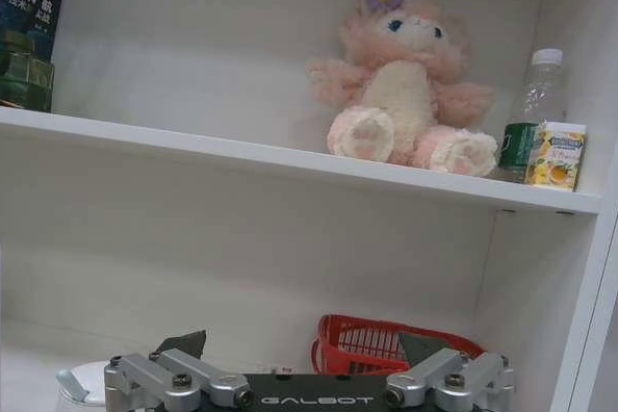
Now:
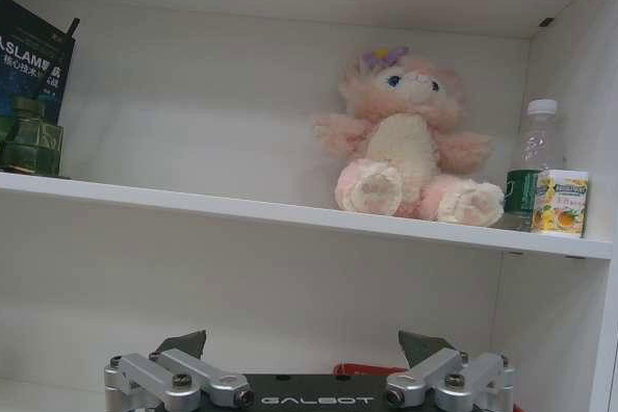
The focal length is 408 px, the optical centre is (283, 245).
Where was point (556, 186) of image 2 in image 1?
[551, 139]
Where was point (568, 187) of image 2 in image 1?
[564, 141]
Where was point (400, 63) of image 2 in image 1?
[403, 7]
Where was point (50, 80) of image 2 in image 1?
[41, 15]
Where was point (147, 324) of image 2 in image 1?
[140, 268]
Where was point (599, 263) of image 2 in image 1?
[587, 218]
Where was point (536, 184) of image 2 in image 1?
[533, 138]
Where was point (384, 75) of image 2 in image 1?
[386, 19]
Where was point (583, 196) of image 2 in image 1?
[578, 150]
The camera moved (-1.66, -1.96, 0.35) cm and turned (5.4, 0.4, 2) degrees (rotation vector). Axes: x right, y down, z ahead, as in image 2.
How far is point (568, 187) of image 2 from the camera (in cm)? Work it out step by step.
Same point in image 1: (564, 141)
Lens distortion: small
Corrected for the turn = (564, 141) rotated by (-5.4, -0.4, -2) degrees = (551, 172)
Disparity in x = 551 - 568 = -17 px
Pixels from centre = 551 - 283 = 268 px
Depth = (focal length · move right - pixels from centre · move ahead) / disparity = (408 · (-1.66) - 268 · 0.35) / (-17) = (-677.28 - 93.8) / (-17) = -771.08 / (-17) = 45.4 cm
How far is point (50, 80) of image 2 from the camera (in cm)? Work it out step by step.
Same point in image 1: (41, 15)
Lens distortion: small
Corrected for the turn = (41, 15) rotated by (-5.4, -0.4, -2) degrees = (41, 71)
Disparity in x = 41 - 50 = -9 px, too small to triangulate
Depth ≈ 66.4 cm
